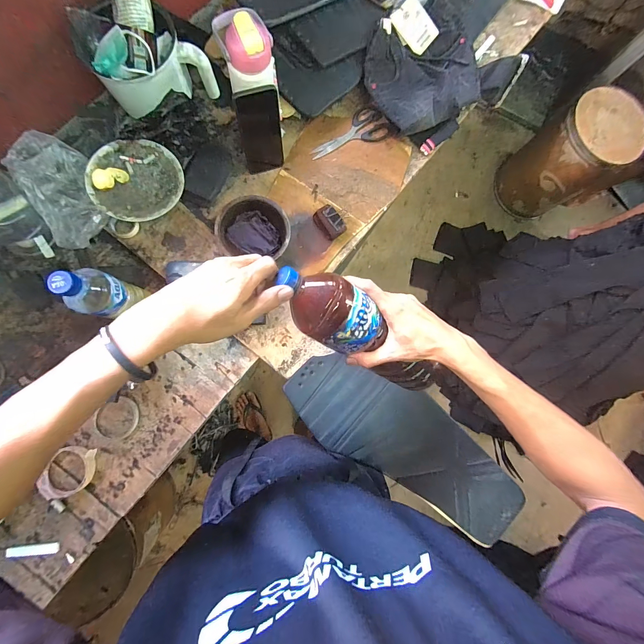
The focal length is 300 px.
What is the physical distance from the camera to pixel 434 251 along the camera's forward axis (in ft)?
5.199

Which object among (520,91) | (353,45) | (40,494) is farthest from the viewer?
(520,91)

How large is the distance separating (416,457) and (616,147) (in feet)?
4.958

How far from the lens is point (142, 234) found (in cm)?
60.3

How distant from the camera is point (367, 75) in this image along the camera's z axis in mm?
655

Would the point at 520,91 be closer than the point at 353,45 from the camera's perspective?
No

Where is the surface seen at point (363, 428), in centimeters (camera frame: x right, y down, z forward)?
(8.3, 21.2, 60.3)

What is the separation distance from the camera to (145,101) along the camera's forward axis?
587 millimetres

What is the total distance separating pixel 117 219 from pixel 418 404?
69.6 centimetres

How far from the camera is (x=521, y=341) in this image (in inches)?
49.77

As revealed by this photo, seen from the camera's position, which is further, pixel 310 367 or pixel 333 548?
pixel 310 367

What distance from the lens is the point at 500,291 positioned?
1258 millimetres

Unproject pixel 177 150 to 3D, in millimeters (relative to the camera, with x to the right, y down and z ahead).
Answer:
(-291, -345, 617)

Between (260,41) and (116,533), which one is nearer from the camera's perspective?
(260,41)

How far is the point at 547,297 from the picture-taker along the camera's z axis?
117.5 centimetres

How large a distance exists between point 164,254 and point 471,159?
1705 millimetres

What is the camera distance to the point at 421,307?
0.395 m

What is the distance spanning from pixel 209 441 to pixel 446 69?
1.487 metres

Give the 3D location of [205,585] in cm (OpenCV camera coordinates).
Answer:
(-11.5, 26.1, 29.7)

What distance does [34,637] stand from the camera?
8.12 inches

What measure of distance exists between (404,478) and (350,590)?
37.8 cm

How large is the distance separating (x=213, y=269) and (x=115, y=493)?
1.738 ft

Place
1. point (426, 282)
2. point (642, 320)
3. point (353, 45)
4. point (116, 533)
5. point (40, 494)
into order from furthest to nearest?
point (426, 282)
point (642, 320)
point (116, 533)
point (353, 45)
point (40, 494)
